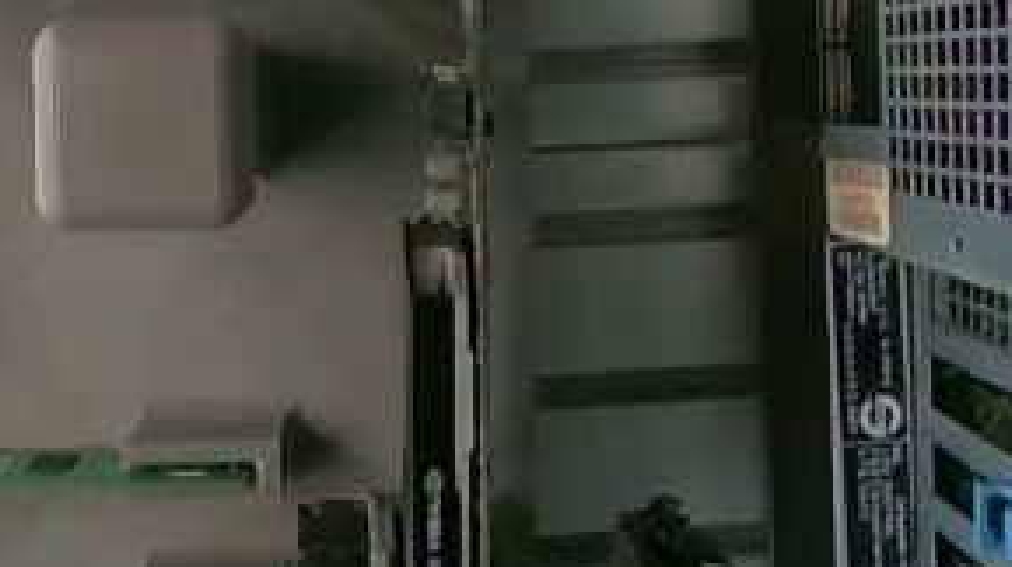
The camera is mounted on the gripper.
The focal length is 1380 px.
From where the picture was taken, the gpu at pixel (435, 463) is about 25.7 centimeters away.
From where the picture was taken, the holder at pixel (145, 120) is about 18.9 centimeters away.
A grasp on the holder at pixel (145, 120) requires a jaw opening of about 3.0 centimeters.
